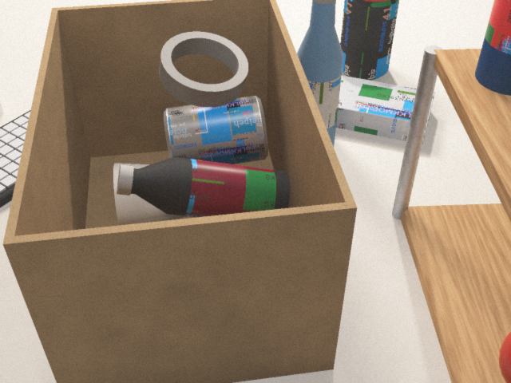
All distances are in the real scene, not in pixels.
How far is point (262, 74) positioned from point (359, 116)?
0.548 ft

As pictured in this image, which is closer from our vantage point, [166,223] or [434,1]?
[166,223]

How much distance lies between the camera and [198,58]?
31.21 inches

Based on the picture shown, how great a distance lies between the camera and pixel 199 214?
0.642 m

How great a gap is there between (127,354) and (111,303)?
0.073 metres

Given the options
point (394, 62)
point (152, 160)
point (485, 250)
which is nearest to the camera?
point (485, 250)

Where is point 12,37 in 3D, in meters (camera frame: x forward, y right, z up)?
(1.131, -0.436, 0.276)

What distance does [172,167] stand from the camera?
0.628m

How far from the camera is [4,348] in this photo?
64.3 centimetres

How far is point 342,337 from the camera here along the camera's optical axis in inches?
25.65

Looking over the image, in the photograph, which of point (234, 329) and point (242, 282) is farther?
point (234, 329)

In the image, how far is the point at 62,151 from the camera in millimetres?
670

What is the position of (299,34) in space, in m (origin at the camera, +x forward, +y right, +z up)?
(1.139, 0.079, 0.284)

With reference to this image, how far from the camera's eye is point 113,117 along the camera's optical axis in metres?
0.832

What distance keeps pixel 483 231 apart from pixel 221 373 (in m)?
0.359

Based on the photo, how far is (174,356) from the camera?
1.869 feet

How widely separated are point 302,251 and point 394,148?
0.434 meters
